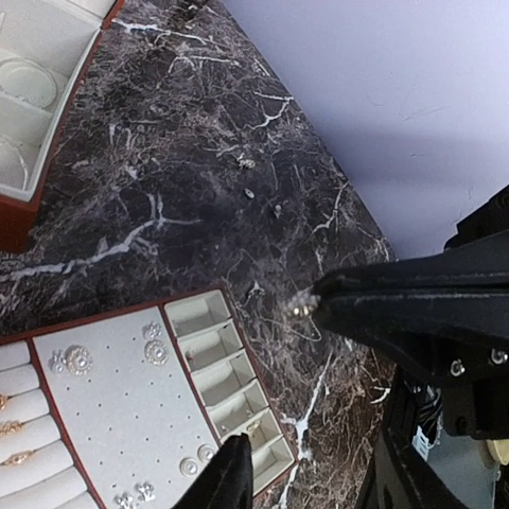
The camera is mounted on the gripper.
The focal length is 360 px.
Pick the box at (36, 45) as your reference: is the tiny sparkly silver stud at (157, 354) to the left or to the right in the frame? Right.
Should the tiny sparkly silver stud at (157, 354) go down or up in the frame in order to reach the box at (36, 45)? Up.
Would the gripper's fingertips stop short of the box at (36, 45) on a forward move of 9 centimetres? Yes.
